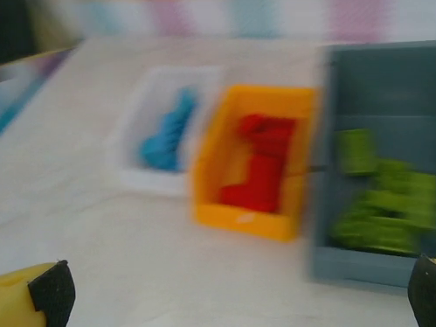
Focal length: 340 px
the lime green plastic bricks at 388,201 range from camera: 349 mm.
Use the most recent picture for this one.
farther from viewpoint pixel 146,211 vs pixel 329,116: Pixel 146,211.
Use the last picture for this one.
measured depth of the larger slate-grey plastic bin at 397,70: 380 mm.
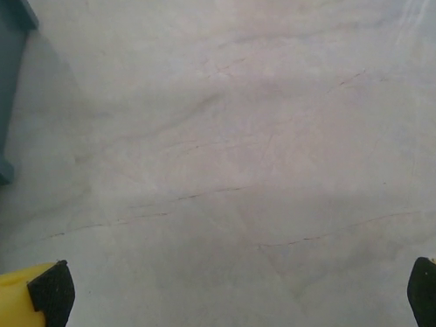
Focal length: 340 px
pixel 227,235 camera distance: 170 mm.
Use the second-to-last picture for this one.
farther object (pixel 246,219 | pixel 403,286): Pixel 246,219.
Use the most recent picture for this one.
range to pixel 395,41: 243 mm.
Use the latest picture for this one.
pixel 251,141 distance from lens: 201 mm.
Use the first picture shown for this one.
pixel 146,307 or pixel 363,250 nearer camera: Pixel 363,250.
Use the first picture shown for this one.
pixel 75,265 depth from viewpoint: 459 mm.
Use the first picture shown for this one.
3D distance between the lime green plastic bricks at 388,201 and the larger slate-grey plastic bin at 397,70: 153 mm.
